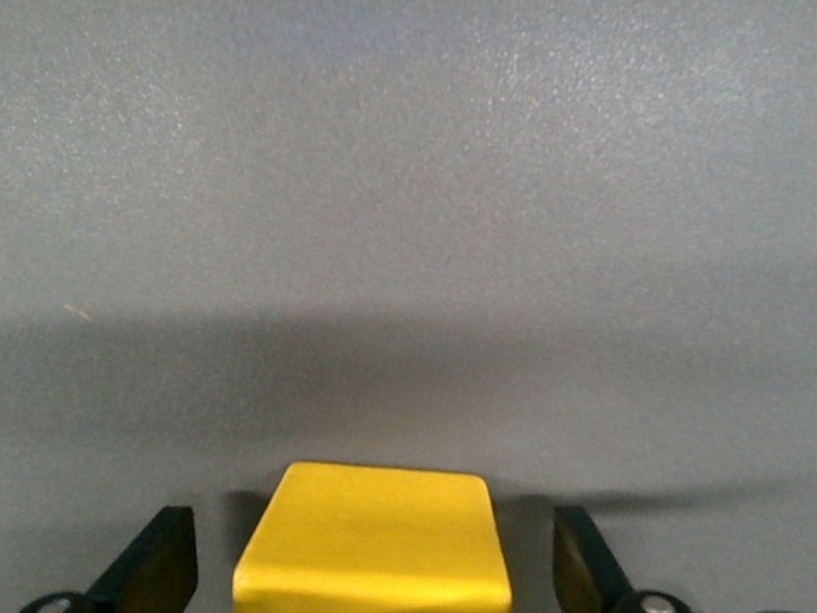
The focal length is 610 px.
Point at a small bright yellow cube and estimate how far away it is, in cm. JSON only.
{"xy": [372, 582], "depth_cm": 10.4}
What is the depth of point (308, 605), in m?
0.102
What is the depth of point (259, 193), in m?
0.144
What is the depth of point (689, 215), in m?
0.145
